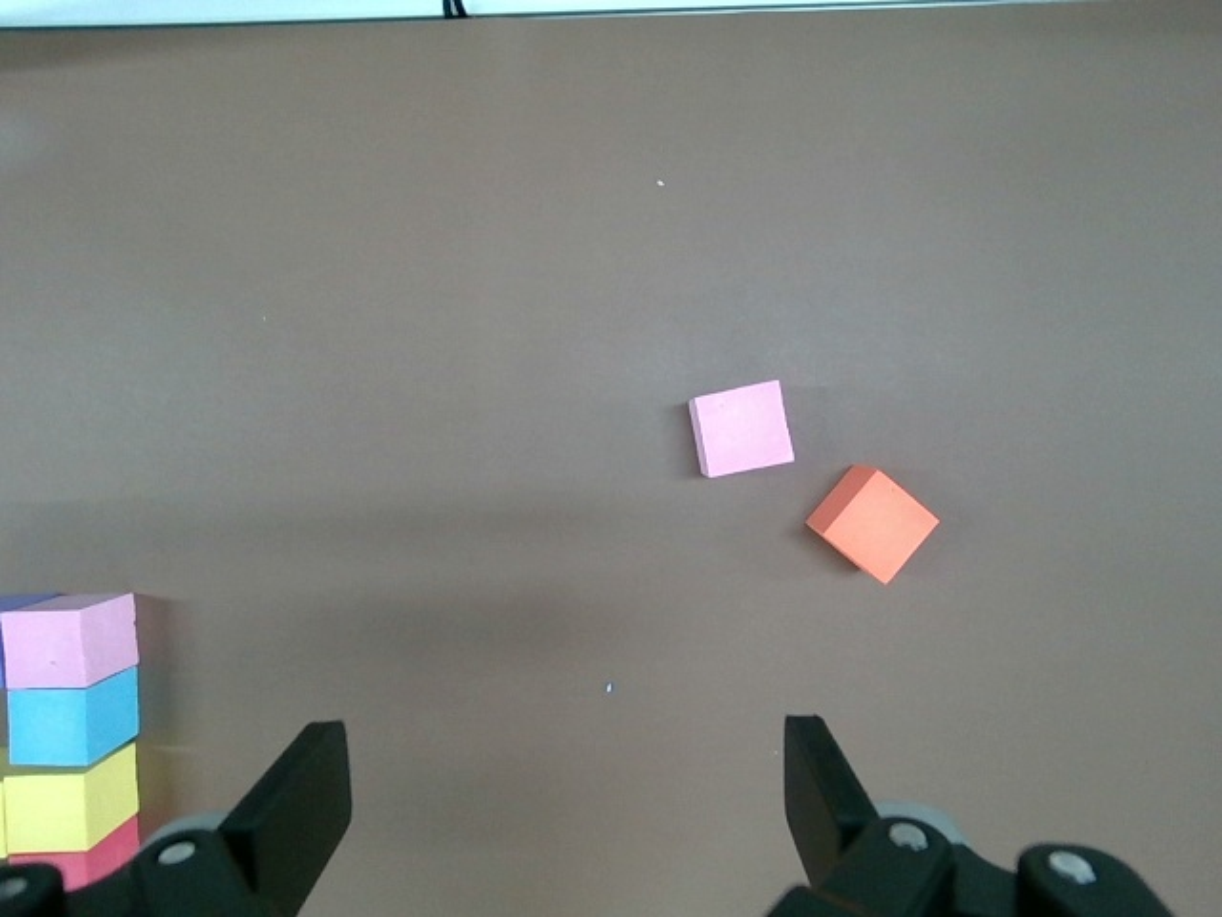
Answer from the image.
Can I get the width of the pink block located at <739, 425> in centimeters?
Answer: 6.5 centimeters.
teleop here, will the orange block located at <871, 520> fit between the pads at 3 centimeters open? Yes or no?
Answer: No.
Camera-to-pink block located at <739, 425> range in centimeters?
Answer: 53.6 centimeters.
